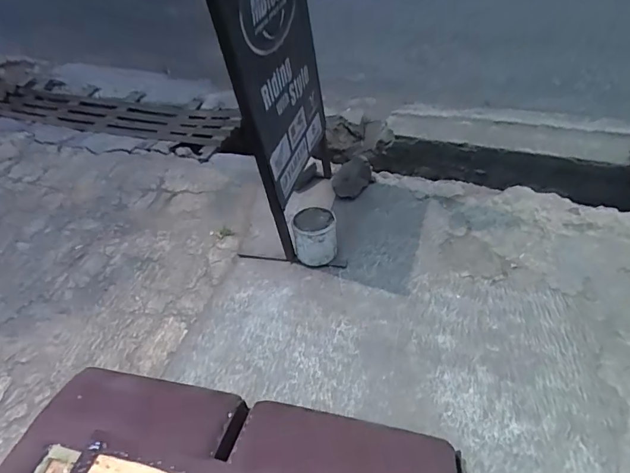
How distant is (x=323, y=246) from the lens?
1723mm

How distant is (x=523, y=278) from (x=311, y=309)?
2.687 ft

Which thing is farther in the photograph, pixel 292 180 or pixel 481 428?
pixel 292 180

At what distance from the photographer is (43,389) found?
146.6 cm

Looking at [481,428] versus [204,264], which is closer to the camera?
[481,428]

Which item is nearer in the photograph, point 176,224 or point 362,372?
point 362,372

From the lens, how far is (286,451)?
3.684 feet

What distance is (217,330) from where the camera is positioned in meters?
1.608

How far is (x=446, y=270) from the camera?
169.6 cm

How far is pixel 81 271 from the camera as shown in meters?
1.781

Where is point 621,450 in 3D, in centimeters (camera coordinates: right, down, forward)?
(85.8, 59.8, 120.7)

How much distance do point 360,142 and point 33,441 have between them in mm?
2259

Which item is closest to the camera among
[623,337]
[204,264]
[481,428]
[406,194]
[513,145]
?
[481,428]

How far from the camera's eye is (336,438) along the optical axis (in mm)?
1148

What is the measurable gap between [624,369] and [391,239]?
90.8 cm

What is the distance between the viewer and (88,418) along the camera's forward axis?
1181mm

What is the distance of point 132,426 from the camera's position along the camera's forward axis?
44.21 inches

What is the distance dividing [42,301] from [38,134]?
3.351 ft

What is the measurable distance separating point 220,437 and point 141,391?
0.970ft

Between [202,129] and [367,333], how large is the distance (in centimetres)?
153.0

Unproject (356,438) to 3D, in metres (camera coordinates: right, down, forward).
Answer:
(0.111, 0.535, 1.143)

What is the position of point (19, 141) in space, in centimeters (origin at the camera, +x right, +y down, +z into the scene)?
(-153.2, -49.4, 223.3)

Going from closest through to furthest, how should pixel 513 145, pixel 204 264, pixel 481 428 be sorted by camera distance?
pixel 481 428 → pixel 204 264 → pixel 513 145
